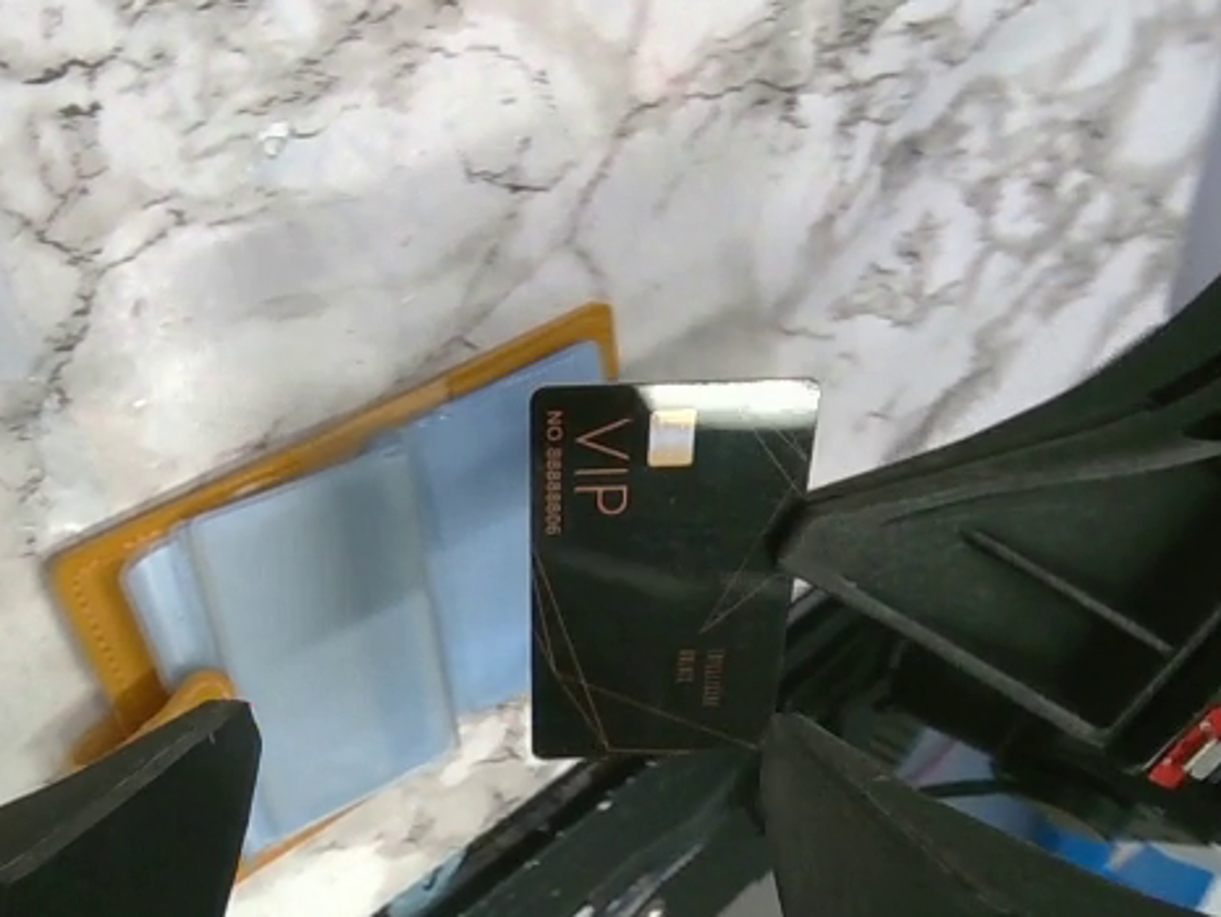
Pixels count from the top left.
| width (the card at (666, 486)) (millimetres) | 46 |
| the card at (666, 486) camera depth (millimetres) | 186 |
